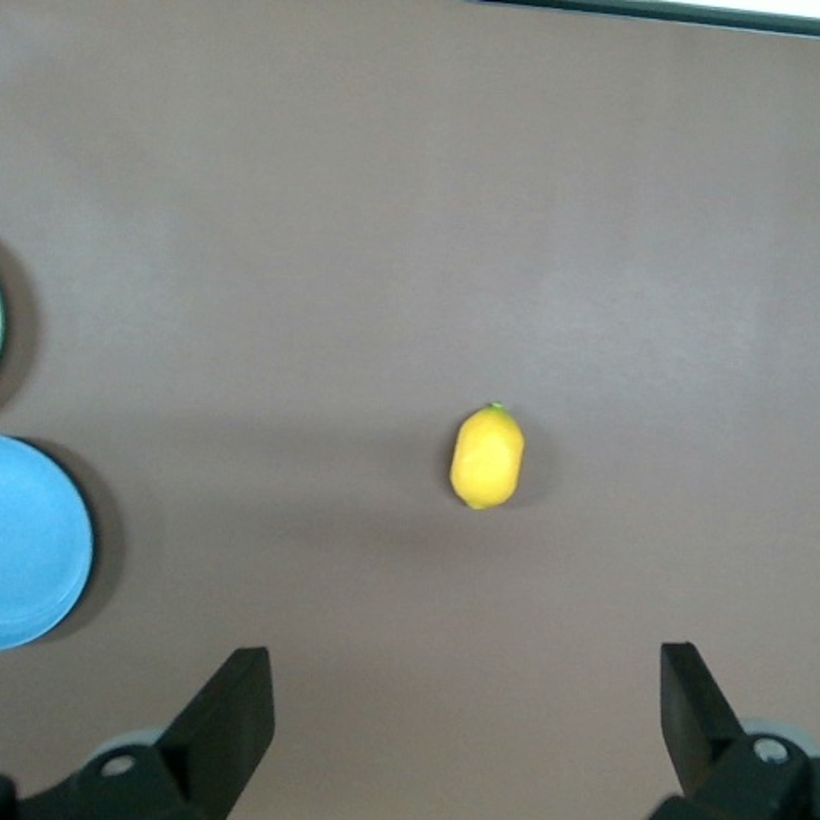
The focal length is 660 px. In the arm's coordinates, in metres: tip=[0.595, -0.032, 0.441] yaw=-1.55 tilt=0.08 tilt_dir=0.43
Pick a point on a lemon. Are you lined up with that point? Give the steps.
Lemon: pixel (486, 465)
Going straight down, the gripper lands at: (509, 463)
Gap right in the image ~ -0.020 m
Gap up in the image ~ -0.002 m
Image right, in the arm's axes = (cos(yaw), sin(yaw)) = (cos(-1.55), sin(-1.55)) = (0.021, -1.000)
Image up, in the arm's axes = (-sin(yaw), cos(yaw)) = (1.000, 0.021)
Move = gap right * image right + gap up * image up = -0.020 * (0.021, -1.000) + (-0.002) * (1.000, 0.021) = (-0.002, 0.020) m
New position = tip + move = (0.595, -0.032) + (-0.002, 0.020) = (0.593, -0.012) m
Distance to move = sqrt((-0.002)**2 + 0.020**2) = 0.02010 m
Lined up (within 0.02 m)? 0.02010 >= 0.02, so no
